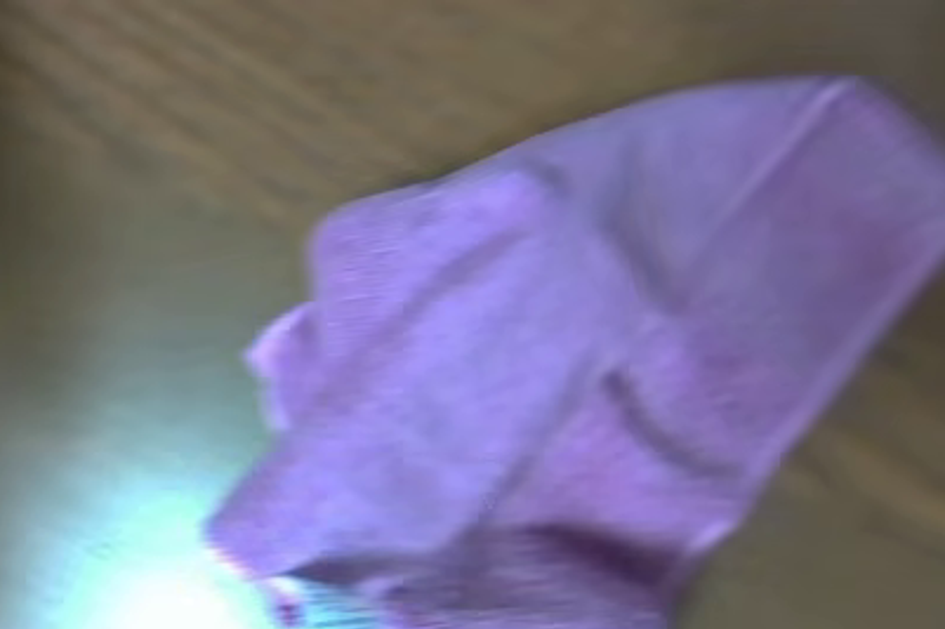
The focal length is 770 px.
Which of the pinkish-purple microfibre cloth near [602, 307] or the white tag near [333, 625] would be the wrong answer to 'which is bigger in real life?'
the white tag

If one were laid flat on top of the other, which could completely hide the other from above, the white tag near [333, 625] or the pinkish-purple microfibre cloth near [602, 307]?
the pinkish-purple microfibre cloth

